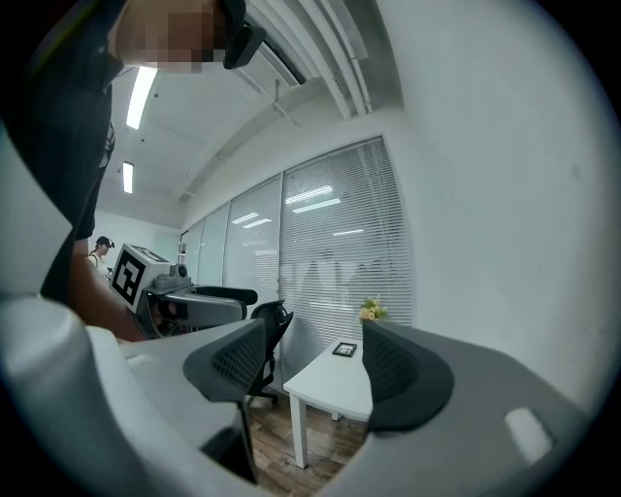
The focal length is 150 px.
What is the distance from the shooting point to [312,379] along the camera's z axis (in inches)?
21.10

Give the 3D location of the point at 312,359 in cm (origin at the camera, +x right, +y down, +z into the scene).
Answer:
(1.2, 96.5, 110.0)

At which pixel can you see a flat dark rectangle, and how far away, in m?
(343, 348), 0.805 m

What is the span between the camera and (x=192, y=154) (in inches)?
83.26

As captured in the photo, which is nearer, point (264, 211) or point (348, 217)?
point (348, 217)

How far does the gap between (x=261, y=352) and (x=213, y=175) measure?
3867mm

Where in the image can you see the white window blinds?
(329, 243)

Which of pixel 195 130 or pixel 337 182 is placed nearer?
pixel 337 182

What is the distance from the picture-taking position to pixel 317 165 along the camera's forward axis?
137.5 centimetres

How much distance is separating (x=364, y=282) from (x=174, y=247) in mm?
5024

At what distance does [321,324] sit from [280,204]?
1234mm

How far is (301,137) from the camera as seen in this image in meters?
1.54

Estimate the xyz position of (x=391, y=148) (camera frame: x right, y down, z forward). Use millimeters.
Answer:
(661, -829, 994)

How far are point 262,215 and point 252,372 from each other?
174.9 centimetres

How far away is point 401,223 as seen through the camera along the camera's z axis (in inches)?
36.79

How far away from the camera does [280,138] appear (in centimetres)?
174.1

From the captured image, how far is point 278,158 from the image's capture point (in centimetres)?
166.9

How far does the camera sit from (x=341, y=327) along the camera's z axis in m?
1.04

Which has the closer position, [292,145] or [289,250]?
[289,250]
